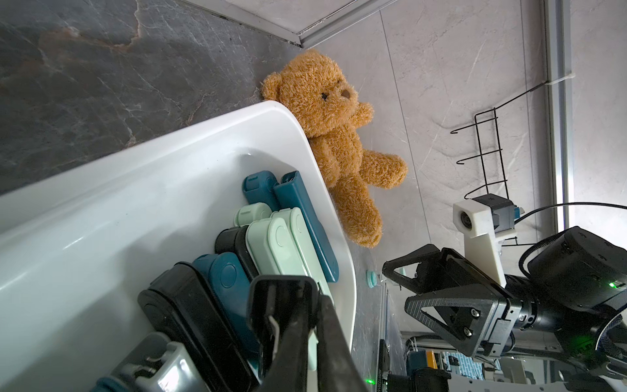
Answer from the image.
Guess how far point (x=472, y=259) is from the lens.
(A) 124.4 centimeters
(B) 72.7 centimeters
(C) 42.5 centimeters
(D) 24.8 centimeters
D
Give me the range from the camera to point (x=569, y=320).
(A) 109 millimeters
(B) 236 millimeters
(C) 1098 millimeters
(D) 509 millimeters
B
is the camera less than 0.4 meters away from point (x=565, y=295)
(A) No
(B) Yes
B
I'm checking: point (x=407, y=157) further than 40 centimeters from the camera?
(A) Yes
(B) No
A
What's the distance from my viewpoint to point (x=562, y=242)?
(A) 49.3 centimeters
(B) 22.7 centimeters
B
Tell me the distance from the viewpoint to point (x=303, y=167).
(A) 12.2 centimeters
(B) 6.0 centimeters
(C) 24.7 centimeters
C
